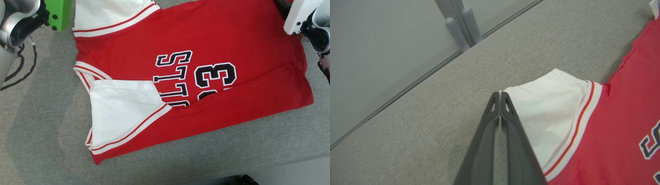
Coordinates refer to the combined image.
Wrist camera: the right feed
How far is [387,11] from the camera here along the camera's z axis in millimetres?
308

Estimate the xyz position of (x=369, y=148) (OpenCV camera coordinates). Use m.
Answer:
(-0.194, 0.093, 0.182)

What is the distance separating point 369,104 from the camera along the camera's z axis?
19.17 inches

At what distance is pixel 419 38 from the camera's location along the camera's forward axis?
42.1 cm

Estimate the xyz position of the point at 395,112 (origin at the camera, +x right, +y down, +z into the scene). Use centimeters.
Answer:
(-16.3, 3.9, 20.1)

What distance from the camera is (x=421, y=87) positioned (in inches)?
8.43

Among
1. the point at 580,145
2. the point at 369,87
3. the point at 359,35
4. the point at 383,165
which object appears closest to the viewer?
the point at 580,145

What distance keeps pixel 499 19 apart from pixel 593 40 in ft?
1.496

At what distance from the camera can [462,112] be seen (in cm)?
18.5

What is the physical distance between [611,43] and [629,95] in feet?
0.321

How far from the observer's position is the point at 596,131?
15.0 cm

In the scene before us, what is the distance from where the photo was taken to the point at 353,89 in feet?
1.345

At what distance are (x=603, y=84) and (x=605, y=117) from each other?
0.151ft

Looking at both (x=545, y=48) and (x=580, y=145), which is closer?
(x=580, y=145)

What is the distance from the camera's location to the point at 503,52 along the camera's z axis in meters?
0.222

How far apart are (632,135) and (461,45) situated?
55.4 centimetres

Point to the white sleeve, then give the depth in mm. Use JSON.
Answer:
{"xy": [551, 110], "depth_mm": 155}

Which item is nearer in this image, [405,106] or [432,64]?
[405,106]
